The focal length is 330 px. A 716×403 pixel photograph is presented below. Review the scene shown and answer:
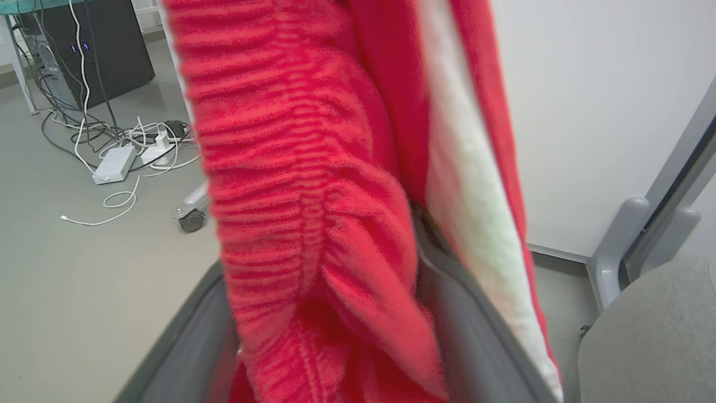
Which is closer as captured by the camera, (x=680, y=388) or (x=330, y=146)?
(x=330, y=146)

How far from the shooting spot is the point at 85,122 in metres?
1.402

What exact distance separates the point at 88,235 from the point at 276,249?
105.9 cm

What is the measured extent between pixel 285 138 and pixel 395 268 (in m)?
0.040

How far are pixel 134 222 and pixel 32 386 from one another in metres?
0.446

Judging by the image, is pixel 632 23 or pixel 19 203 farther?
pixel 19 203

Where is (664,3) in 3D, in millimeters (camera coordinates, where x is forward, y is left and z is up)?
(420, -414, 266)

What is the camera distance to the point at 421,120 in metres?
0.077

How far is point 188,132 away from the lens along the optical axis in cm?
124.5

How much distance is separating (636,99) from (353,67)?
2.028ft

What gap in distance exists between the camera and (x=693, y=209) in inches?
22.05

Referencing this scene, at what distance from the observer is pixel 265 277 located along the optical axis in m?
0.070

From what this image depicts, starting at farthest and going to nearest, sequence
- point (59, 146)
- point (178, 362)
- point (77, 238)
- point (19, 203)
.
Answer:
point (59, 146) > point (19, 203) > point (77, 238) > point (178, 362)

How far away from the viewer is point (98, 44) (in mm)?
1560

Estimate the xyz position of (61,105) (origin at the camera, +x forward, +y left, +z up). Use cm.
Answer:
(151.5, 151.6, 49.1)

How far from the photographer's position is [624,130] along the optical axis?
0.528 metres

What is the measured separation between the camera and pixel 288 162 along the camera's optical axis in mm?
66

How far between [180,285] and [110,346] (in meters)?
0.169

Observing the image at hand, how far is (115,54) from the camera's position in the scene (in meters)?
1.662

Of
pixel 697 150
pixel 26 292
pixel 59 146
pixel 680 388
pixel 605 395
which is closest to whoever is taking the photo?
pixel 680 388

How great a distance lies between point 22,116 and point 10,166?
2.000 feet

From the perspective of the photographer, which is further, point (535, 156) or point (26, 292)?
point (26, 292)

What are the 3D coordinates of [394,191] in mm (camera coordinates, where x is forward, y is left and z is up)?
(77, -8, 2)
